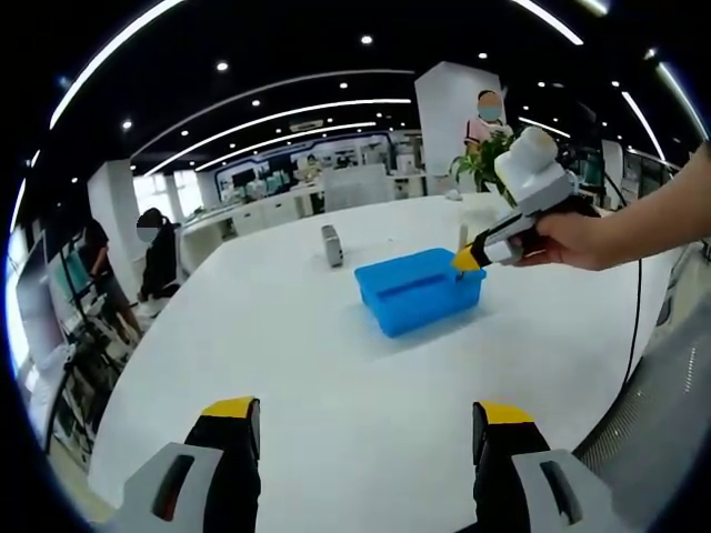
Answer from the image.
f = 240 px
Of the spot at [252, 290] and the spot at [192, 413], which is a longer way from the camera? The spot at [252, 290]
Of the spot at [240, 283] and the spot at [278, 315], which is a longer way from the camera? The spot at [240, 283]
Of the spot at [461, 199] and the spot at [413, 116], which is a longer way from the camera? The spot at [413, 116]
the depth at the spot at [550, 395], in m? 0.177 meters
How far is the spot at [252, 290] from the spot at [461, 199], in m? 0.988 meters
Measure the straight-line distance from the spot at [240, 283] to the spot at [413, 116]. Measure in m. 5.475 meters
